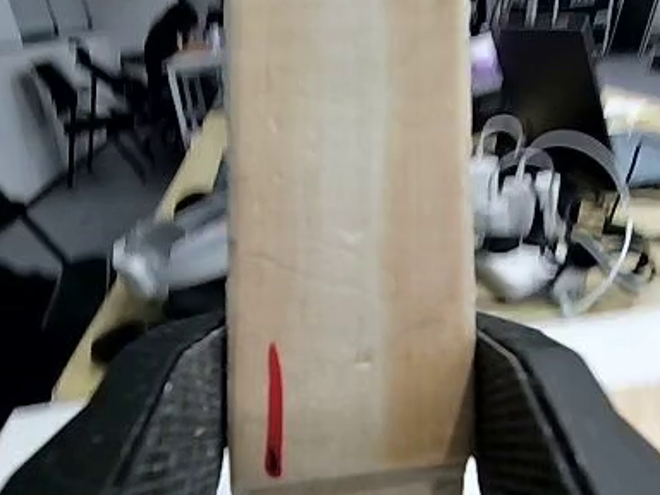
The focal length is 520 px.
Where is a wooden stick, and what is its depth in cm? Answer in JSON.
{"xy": [351, 301], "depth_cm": 8.2}
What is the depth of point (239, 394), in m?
0.08
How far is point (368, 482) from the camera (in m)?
0.08
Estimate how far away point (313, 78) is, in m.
0.08
